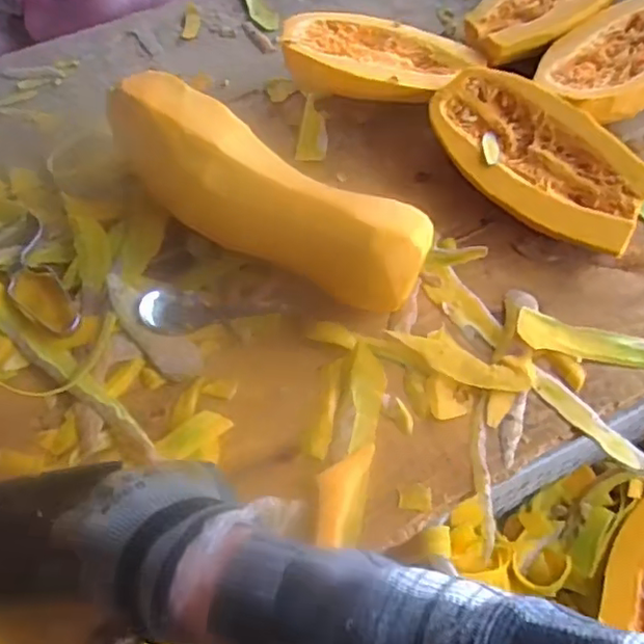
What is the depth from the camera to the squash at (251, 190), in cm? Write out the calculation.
Edge pixels: (108, 111), (418, 280)
Actual size across the line of sight ≈ 31.9 cm
Size in the image = √((418 − 108)² + (280 − 111)²) = 353 px
Focal length ≈ 640 px
Depth = focal length × actual size ÷ size in the image = 640 × 31.9 ÷ 353 = 57.8 cm
